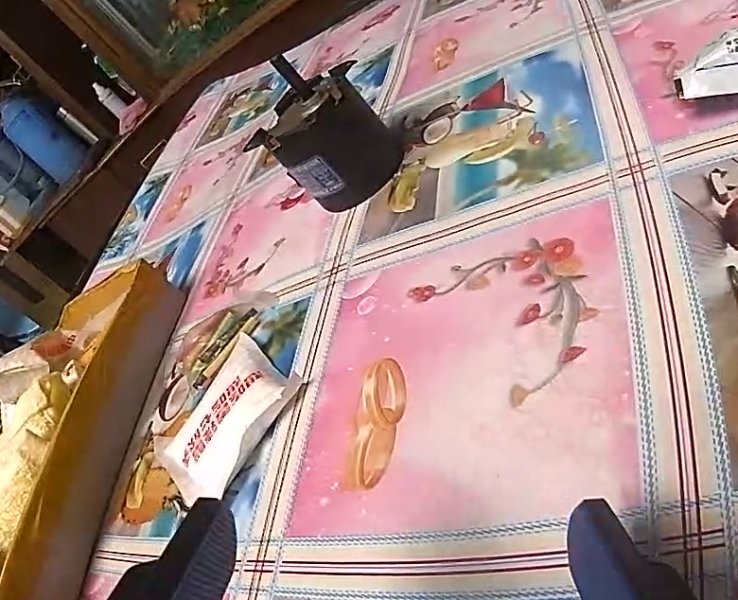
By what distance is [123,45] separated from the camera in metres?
1.435

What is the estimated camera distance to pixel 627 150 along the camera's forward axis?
0.215m

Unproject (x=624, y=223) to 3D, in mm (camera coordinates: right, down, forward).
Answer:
(90, -29, 193)

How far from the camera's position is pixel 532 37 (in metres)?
0.329

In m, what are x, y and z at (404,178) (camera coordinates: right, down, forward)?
(0.018, -0.064, 0.302)

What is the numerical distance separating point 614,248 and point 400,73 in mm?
277

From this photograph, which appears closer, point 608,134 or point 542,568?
point 542,568

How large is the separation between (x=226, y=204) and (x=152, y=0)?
1266 millimetres

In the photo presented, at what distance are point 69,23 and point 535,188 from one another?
1.619m

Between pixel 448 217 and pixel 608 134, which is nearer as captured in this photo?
pixel 608 134

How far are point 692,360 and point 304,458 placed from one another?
144 mm

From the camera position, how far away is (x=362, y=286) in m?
0.264

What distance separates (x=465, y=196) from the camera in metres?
0.262

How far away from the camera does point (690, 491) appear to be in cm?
12.3

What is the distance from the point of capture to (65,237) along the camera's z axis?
5.831 feet

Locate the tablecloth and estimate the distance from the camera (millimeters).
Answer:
(484, 395), 185 millimeters

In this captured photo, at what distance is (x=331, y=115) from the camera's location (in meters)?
0.284

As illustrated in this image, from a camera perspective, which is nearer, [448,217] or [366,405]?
[366,405]
